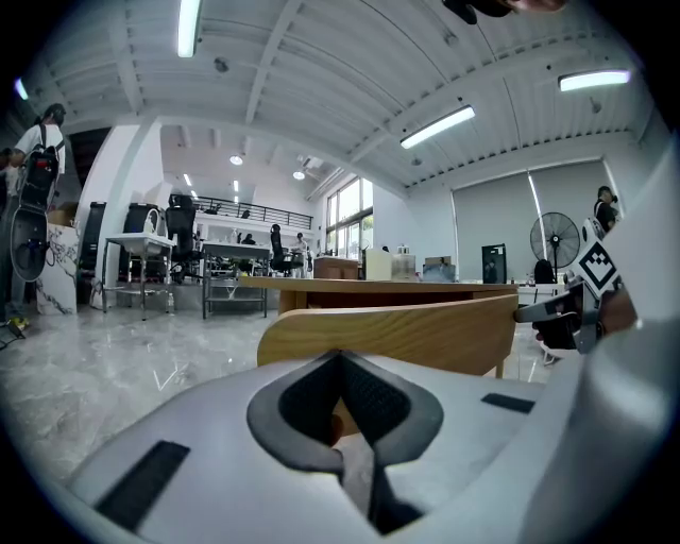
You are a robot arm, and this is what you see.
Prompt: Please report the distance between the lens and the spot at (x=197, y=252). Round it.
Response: 6 feet

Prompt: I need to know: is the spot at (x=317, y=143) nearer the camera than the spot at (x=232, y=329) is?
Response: Nope

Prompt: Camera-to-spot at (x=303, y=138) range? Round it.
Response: 7 feet

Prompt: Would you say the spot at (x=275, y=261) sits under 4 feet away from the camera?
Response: Nope

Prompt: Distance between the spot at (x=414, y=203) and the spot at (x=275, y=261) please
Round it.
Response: 12 feet

